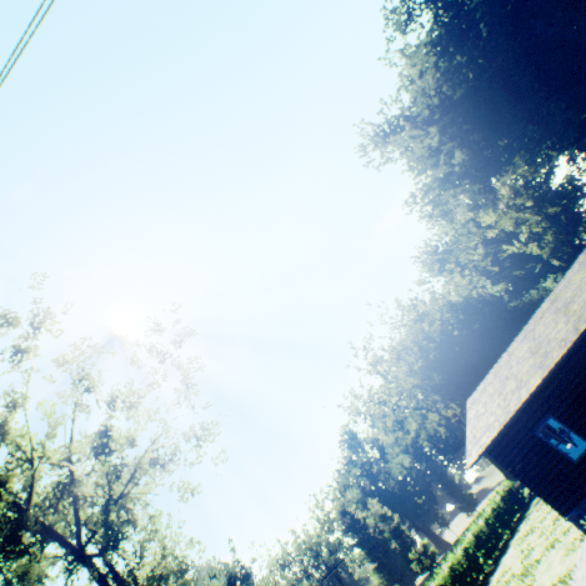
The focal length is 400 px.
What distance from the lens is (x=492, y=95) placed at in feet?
122

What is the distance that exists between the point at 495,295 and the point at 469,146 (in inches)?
659

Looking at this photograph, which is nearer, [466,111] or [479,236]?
[466,111]

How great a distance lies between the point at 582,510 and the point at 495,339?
2908 cm

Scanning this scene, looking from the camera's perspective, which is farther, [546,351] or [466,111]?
[466,111]

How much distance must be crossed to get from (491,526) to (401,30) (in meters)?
45.6

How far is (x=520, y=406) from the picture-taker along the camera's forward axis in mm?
16802

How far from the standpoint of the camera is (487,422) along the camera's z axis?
1887cm

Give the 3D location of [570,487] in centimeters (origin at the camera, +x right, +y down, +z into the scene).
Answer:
(1074, 753, 1691)

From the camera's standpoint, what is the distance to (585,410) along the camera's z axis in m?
16.6

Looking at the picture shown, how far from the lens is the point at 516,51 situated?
3289 cm

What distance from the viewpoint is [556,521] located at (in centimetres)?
2483

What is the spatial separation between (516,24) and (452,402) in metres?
36.0

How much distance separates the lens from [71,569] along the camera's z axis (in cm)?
1575

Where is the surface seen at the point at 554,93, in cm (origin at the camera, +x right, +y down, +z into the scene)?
(2190, -1706, 3477)

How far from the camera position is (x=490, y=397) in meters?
20.6

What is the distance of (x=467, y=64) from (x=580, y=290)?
26504 mm

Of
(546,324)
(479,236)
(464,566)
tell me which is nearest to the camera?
(546,324)

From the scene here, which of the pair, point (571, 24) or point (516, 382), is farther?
point (571, 24)

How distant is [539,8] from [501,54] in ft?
12.0

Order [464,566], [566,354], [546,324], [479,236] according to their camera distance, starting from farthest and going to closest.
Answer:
[479,236]
[464,566]
[546,324]
[566,354]

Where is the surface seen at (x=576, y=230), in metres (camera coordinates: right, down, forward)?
(44.29, -10.18, 66.12)

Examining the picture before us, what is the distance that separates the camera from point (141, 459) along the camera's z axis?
19.2 meters
